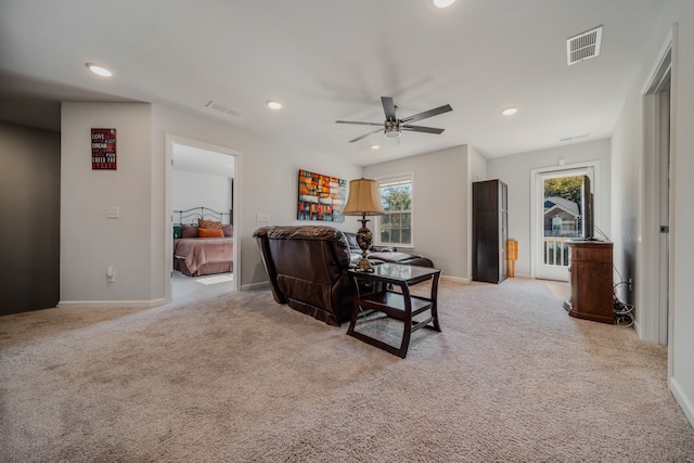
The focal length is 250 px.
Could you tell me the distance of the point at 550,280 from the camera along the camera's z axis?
4535mm

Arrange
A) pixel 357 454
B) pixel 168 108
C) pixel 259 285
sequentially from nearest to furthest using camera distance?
pixel 357 454
pixel 168 108
pixel 259 285

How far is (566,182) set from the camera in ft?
14.7

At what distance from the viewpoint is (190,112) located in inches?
127

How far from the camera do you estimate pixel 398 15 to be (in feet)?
5.74

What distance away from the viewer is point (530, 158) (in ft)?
15.5

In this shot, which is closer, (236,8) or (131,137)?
(236,8)

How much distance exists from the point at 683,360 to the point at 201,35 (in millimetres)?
3572

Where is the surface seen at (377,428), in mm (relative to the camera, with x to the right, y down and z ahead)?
(138, 880, 1129)

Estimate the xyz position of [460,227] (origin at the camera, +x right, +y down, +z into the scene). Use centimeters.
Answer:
(200, -8, 446)

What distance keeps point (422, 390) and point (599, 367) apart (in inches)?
49.1

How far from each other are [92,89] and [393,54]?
3096 millimetres

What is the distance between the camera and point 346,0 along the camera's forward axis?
1632 mm

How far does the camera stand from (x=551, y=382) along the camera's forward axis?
148 centimetres

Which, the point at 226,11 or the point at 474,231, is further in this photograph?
the point at 474,231

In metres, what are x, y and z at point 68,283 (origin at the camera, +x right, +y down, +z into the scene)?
(-3.16, 0.59, 2.88)

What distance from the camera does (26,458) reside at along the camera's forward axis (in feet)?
3.21

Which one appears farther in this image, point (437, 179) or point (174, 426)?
point (437, 179)

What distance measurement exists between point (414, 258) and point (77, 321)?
430 centimetres

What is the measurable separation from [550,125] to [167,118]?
16.7ft

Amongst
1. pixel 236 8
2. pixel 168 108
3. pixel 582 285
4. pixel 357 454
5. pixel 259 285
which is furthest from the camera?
pixel 259 285

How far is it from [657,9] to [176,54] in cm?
355

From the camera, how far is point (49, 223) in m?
3.43
